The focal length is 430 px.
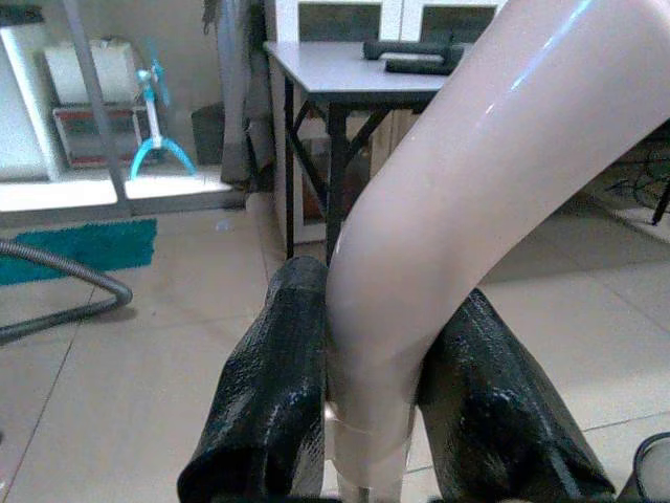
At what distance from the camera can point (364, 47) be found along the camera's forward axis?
84.0 centimetres

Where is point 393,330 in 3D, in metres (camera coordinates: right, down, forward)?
(0.009, 0.013, 0.065)

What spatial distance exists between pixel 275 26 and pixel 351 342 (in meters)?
1.160

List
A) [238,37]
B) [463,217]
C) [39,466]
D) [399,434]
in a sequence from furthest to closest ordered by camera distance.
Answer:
[238,37]
[39,466]
[399,434]
[463,217]

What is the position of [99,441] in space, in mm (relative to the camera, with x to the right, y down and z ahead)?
(-469, 390, 846)

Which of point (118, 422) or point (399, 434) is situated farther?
point (118, 422)

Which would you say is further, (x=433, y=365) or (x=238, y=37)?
(x=238, y=37)

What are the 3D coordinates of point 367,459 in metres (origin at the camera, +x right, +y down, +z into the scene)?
(0.008, 0.049, 0.097)

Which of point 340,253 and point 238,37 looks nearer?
point 340,253

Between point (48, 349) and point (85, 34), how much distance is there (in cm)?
93.6

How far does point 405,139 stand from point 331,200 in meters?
0.681

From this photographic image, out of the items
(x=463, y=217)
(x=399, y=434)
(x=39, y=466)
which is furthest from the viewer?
(x=39, y=466)

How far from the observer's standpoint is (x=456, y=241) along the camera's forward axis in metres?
0.059

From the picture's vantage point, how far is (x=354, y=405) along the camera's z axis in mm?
81

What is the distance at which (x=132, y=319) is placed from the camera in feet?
3.635

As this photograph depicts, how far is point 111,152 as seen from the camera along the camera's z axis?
1466mm

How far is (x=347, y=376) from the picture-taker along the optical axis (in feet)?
0.244

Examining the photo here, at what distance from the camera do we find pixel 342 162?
0.712m

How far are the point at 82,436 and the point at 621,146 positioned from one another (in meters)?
1.047

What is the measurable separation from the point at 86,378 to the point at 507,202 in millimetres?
1115

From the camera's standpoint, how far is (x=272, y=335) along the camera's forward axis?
0.202ft

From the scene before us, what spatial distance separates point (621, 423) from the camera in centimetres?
86.0
